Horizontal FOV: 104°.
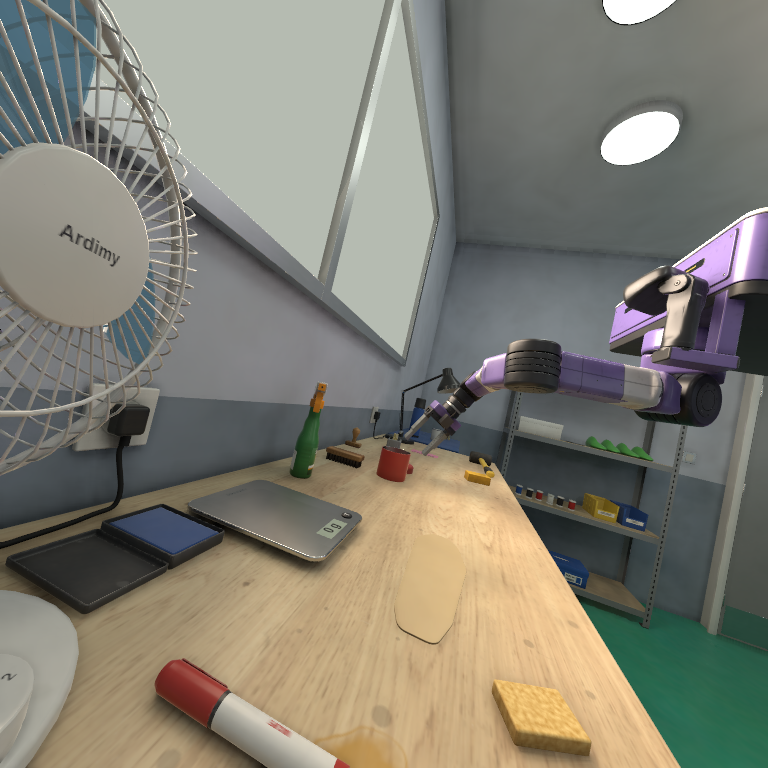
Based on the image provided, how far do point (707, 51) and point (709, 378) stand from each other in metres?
1.601

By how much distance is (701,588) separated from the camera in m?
2.264

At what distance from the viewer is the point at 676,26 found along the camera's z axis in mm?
1175

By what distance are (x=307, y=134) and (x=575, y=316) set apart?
2.767m

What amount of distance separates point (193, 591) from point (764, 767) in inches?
94.39

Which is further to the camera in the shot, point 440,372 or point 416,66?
point 440,372

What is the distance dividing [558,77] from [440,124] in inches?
22.27

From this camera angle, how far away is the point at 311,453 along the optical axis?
2.236ft

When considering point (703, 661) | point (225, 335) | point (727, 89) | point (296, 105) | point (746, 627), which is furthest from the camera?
point (746, 627)

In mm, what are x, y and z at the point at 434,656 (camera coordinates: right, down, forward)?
(47, 255, 280)

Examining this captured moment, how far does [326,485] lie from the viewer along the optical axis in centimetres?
67.5

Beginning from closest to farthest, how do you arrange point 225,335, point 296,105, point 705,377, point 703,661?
point 225,335 → point 296,105 → point 705,377 → point 703,661

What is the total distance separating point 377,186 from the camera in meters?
1.006

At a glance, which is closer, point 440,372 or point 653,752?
point 653,752

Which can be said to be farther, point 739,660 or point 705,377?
point 739,660

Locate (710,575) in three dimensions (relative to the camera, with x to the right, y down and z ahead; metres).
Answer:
(2.453, 1.439, 2.246)

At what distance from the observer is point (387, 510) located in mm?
611

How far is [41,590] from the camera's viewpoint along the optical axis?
25.4 centimetres

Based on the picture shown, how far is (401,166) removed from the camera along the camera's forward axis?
1173 mm

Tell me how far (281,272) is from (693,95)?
2118mm

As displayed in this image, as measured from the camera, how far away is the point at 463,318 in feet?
9.588

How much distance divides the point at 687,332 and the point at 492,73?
68.41 inches

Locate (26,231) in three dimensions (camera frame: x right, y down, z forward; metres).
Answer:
(-0.141, -0.060, 0.118)
